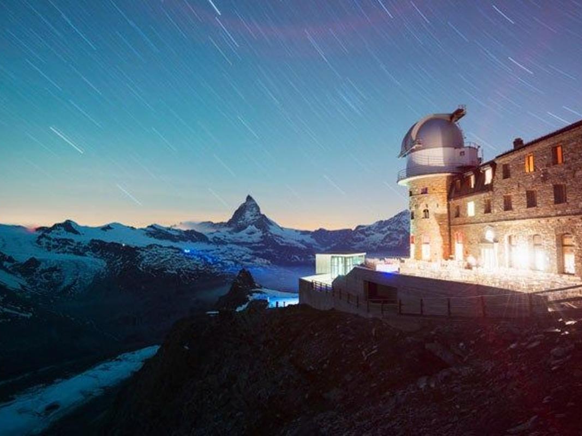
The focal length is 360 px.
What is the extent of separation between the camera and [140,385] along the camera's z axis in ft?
123

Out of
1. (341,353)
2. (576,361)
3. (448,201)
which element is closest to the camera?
(576,361)

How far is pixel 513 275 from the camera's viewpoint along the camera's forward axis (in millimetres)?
21045

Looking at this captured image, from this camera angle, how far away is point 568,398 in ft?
25.1

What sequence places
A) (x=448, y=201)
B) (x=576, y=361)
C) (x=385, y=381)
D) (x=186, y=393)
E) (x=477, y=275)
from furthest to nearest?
1. (x=448, y=201)
2. (x=186, y=393)
3. (x=477, y=275)
4. (x=385, y=381)
5. (x=576, y=361)

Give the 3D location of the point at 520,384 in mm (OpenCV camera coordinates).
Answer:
(5626, 4103, 9035)

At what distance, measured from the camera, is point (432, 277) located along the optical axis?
76.9 ft

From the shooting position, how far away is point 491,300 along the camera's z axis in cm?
1666

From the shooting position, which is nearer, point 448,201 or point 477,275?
point 477,275

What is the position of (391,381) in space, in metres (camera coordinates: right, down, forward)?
(3.63, 5.90, 13.10)

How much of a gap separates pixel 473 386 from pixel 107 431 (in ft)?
134

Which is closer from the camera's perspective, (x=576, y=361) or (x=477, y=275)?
(x=576, y=361)

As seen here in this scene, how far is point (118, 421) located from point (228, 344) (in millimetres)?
17986

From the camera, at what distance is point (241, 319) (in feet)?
103

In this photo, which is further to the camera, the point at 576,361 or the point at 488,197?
the point at 488,197

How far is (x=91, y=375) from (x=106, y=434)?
4118 centimetres

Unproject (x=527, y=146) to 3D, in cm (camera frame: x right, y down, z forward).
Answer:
(1540, -463, 2395)

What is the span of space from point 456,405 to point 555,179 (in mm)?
18270

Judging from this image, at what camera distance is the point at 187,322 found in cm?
4075

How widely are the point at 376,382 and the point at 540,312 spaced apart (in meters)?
7.00

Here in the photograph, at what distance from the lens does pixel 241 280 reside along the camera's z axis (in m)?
75.2

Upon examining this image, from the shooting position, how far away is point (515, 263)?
996 inches

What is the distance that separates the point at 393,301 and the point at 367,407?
42.5 feet
